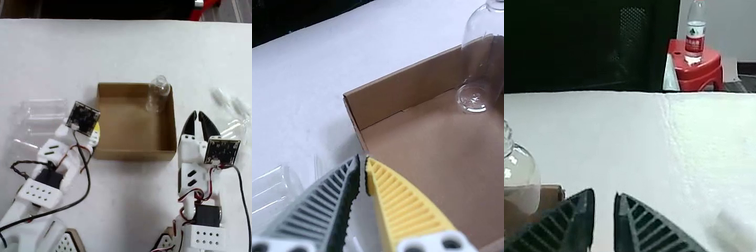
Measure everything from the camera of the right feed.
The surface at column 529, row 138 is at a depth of 46.5 centimeters.
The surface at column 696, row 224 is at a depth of 35.7 centimeters.
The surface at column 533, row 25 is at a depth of 64.6 centimeters.
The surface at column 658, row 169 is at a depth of 42.3 centimeters.
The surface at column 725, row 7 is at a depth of 189.4 centimeters.
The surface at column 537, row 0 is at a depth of 62.4 centimeters.
